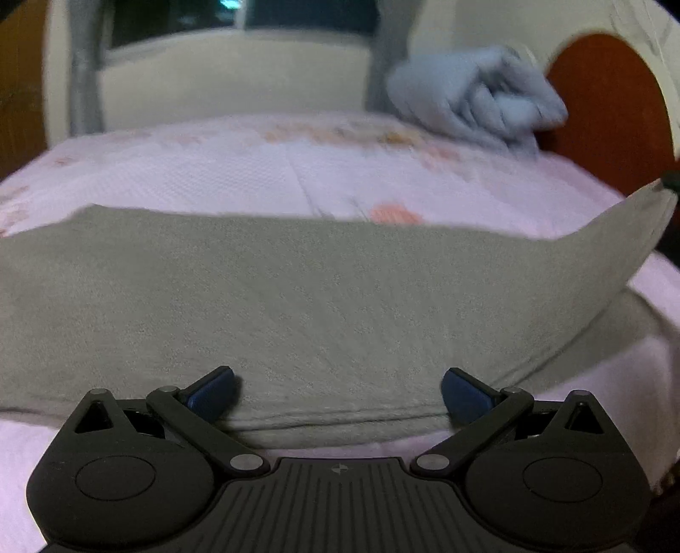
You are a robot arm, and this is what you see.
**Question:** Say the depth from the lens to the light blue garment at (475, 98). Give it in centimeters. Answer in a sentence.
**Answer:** Seen from the camera, the light blue garment at (475, 98) lies at a depth of 71.9 cm.

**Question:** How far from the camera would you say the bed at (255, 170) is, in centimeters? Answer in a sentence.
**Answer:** The estimated depth of the bed at (255, 170) from the camera is 42.6 cm.

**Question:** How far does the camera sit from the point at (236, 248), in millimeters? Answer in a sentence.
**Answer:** The z-distance from the camera to the point at (236, 248) is 247 mm.

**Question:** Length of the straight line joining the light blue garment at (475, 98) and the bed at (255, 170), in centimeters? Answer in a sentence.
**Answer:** The light blue garment at (475, 98) and the bed at (255, 170) sit about 70.5 cm from each other.

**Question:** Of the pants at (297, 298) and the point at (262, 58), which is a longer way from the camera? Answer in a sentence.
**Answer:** Ranking the pants at (297, 298) and the point at (262, 58) by depth, the farther comes out as the point at (262, 58).

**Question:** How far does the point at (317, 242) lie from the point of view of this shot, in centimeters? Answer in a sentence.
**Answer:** The range from the camera to the point at (317, 242) is 26.4 cm.

